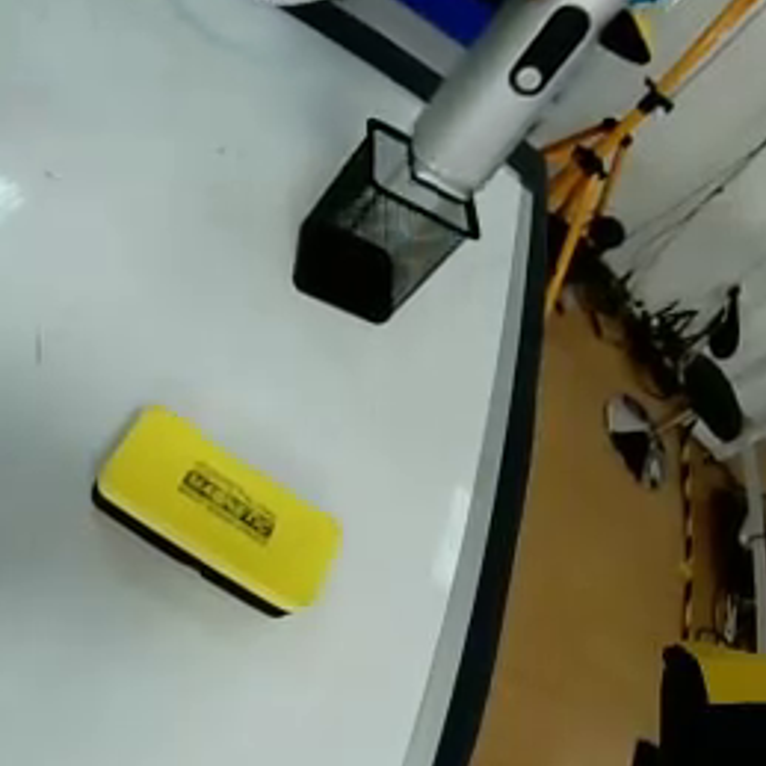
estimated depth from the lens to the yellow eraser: 10 in
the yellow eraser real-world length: 4 in
